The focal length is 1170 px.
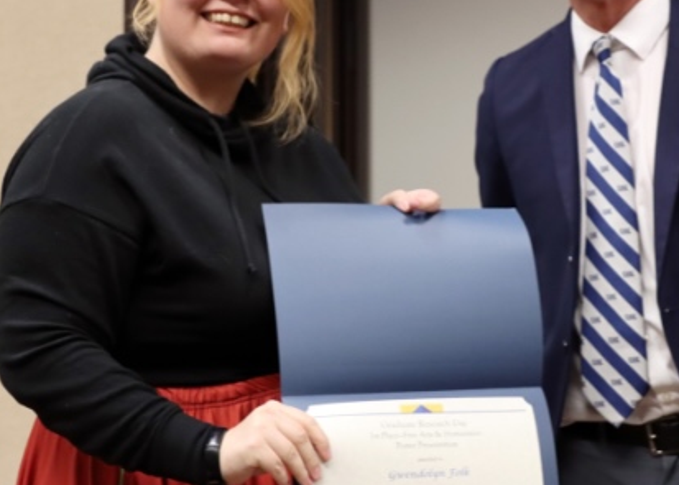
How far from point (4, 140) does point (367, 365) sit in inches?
92.3

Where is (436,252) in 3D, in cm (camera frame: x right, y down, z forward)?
(11, 1, 136)

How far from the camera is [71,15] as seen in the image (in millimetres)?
3216

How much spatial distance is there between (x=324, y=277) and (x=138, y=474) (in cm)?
30

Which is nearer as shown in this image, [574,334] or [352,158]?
[574,334]

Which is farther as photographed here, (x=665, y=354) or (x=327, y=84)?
(x=327, y=84)

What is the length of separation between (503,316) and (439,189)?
107 inches

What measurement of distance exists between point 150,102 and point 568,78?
65 centimetres

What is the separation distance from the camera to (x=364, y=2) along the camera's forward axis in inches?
159

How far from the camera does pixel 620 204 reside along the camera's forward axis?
63.1 inches

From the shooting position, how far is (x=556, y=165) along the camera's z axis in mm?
1650

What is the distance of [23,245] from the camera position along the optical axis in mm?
1236

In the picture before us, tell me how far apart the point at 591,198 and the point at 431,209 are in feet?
1.11

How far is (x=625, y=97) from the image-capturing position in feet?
5.39

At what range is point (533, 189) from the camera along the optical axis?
5.49 ft

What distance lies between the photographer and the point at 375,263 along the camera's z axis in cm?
133

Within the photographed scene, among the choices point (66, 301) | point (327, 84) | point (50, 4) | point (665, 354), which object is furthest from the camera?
point (327, 84)

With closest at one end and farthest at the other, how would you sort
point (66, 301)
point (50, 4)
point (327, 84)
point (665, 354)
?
point (66, 301), point (665, 354), point (50, 4), point (327, 84)

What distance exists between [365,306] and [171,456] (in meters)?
0.26

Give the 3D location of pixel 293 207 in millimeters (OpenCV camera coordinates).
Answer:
(-52, -40, 1339)

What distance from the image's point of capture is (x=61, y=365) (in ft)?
4.02

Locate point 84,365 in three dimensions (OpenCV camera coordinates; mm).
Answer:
(-261, 126, 1224)
